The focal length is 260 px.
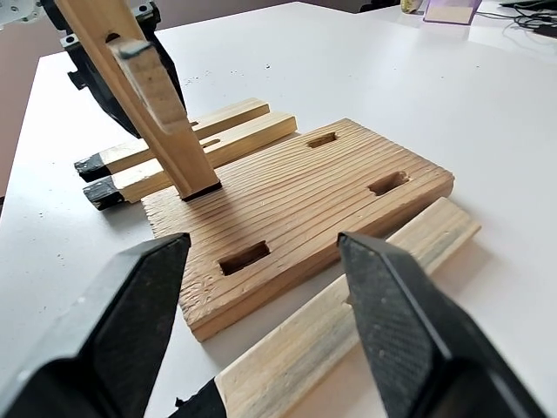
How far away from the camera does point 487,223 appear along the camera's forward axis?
0.654 ft

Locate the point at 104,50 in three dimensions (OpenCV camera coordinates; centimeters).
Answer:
(-9.6, -9.8, 14.9)

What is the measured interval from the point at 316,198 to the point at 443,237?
86 mm

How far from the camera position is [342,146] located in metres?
0.238

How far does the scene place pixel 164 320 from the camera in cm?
7.8

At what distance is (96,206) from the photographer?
0.238 m

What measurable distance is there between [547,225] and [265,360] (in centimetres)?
22.9

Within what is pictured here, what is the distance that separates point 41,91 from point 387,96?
24.54 inches

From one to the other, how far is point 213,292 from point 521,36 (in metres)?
0.716

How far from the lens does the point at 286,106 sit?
1.174ft

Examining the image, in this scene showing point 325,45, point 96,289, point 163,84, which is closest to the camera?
point 96,289

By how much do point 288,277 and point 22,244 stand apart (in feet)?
0.797

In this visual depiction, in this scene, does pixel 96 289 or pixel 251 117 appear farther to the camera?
pixel 251 117

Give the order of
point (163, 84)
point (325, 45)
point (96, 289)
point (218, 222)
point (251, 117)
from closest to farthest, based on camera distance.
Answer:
point (96, 289), point (163, 84), point (218, 222), point (251, 117), point (325, 45)

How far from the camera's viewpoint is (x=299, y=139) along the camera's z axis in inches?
10.05

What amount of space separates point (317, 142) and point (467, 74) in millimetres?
305

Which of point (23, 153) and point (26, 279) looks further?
point (23, 153)

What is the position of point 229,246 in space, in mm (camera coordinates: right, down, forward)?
(-30, 15, 174)

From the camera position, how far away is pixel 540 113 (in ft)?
0.980

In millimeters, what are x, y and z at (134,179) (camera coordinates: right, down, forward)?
(-129, -41, 245)

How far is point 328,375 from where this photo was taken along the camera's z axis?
124 mm

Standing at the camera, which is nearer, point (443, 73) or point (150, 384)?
point (150, 384)

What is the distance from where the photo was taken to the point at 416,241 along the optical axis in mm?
168
